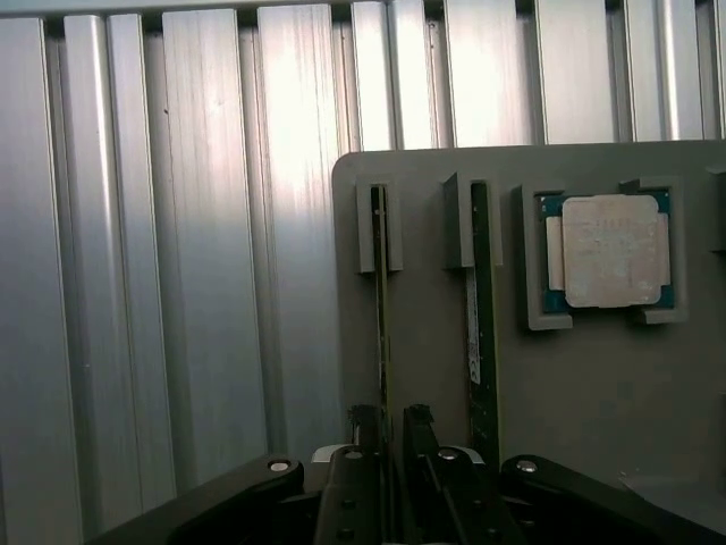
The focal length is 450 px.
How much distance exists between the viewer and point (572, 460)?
0.18 meters

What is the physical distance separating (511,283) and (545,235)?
2.3 centimetres

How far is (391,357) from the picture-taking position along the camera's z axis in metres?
0.18

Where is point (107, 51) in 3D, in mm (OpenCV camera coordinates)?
(-108, -96, 187)

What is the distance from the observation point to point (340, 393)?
185 millimetres

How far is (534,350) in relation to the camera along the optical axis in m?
0.18

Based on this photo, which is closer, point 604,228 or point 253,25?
point 604,228

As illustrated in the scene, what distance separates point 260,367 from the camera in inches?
7.35

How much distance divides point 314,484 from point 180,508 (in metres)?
0.03

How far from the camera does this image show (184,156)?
0.19 meters

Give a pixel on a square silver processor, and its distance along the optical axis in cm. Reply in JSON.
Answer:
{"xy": [609, 250], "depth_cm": 17.1}

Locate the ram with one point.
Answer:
(381, 324)

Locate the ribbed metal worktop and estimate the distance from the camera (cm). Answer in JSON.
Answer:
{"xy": [203, 250], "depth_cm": 18.7}

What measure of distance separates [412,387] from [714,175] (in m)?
0.16

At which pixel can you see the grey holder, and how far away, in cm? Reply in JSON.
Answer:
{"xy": [591, 386], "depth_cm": 18.4}

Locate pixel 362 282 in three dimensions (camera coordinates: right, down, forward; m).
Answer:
(0.000, 0.002, 0.183)

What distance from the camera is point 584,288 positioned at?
0.561 ft

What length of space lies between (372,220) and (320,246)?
0.106 feet

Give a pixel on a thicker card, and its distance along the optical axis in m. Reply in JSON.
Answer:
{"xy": [484, 341], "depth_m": 0.163}

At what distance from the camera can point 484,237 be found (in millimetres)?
158
